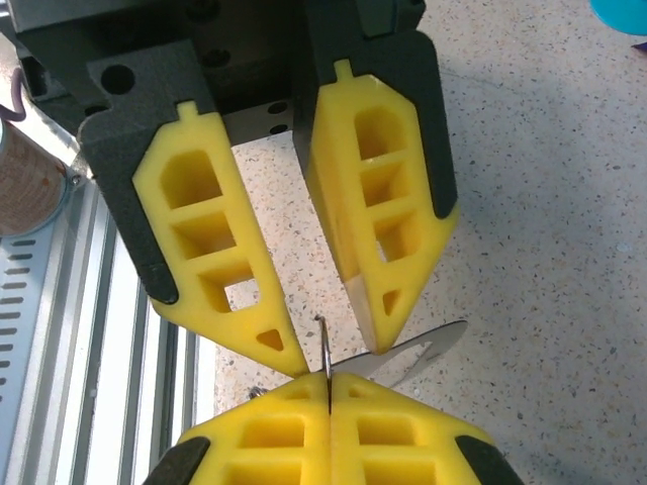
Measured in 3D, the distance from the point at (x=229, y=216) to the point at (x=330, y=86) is 34 millimeters.
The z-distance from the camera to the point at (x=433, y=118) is 86 millimeters.
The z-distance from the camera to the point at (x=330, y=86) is 81 millimeters.
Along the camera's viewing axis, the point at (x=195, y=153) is 78 millimeters out.
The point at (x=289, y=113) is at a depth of 126 millimeters.
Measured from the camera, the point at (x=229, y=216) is 81 millimeters away.
